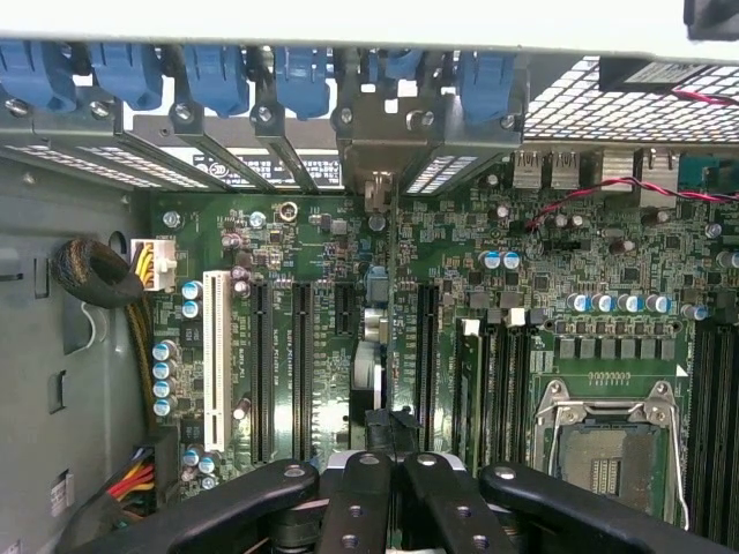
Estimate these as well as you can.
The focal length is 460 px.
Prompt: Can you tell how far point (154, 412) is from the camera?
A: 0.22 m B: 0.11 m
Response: A

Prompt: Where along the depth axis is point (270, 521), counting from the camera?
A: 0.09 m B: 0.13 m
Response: A

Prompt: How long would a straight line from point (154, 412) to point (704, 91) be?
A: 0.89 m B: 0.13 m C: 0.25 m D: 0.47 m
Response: C

